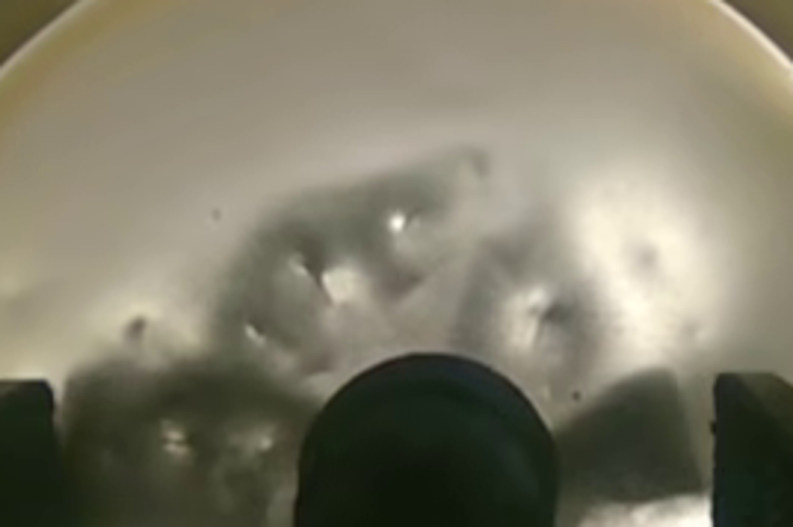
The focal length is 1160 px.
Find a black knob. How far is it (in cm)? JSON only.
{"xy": [424, 507], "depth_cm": 10.3}
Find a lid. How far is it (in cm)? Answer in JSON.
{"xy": [433, 81], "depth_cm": 13.5}
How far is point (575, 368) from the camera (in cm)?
12.9
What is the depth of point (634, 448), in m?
0.129
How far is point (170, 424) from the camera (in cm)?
12.6
